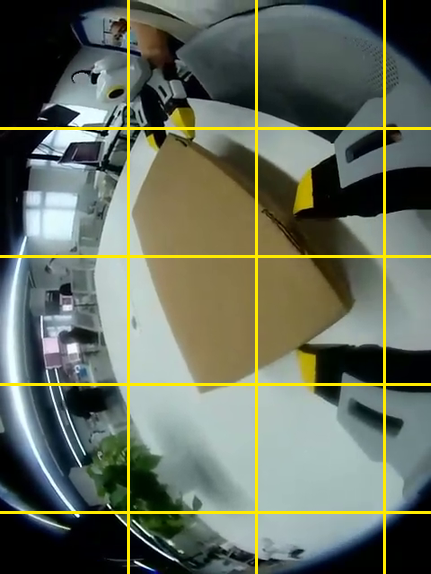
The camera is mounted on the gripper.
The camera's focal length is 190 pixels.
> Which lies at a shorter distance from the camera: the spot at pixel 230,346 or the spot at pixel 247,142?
the spot at pixel 230,346
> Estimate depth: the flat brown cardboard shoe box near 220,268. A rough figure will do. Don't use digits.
thirteen centimetres
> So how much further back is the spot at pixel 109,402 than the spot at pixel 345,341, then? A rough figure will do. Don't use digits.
one hundred eighty-two centimetres
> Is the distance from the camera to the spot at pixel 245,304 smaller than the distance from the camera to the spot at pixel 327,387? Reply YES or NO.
NO
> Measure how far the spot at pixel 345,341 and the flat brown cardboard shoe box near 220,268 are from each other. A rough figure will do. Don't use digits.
fourteen centimetres
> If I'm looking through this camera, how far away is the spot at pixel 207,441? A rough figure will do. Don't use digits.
thirty centimetres
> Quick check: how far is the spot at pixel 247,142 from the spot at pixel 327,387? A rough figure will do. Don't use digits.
thirty centimetres
